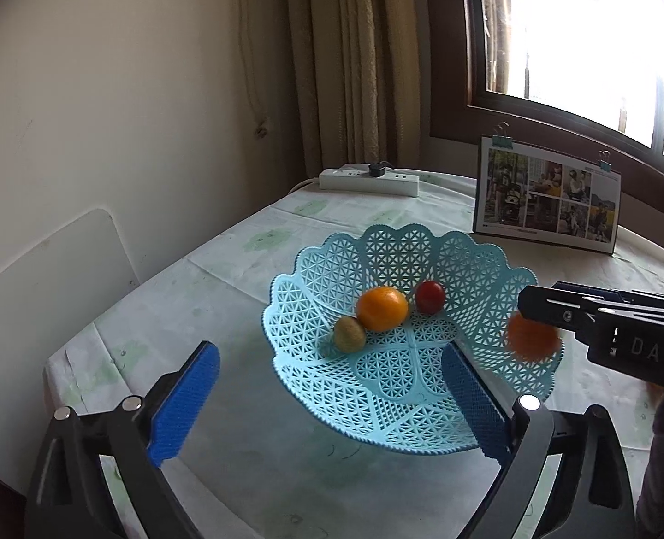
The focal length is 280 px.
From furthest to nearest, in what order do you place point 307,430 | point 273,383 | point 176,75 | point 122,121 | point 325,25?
point 325,25, point 176,75, point 122,121, point 273,383, point 307,430

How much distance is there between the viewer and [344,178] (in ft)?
1.664

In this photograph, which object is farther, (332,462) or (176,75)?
(176,75)

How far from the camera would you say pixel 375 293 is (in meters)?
0.223

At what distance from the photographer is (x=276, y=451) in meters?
0.155

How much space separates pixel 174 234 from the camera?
60.8 centimetres

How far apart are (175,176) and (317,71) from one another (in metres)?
0.491

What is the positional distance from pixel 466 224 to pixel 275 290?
32.4 cm

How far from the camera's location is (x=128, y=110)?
405 millimetres

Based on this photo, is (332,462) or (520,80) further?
(520,80)

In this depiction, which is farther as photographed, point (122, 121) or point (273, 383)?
point (122, 121)

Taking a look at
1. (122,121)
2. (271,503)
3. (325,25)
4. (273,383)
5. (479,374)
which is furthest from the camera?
(325,25)

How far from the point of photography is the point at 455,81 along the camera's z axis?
636mm

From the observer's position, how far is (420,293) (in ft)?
0.796

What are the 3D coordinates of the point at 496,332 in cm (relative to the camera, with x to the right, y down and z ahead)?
(13.8, 5.3, 20.5)

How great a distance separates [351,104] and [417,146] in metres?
0.230

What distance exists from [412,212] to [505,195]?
148 millimetres

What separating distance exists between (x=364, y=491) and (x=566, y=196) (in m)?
0.456

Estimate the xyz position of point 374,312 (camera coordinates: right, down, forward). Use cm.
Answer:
(3.3, 3.4, 22.0)

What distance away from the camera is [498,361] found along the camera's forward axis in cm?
18.4

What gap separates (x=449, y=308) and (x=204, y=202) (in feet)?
2.064

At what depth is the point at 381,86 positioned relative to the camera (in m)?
0.650

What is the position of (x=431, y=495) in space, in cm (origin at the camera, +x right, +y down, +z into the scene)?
(6.0, 13.7, 12.3)
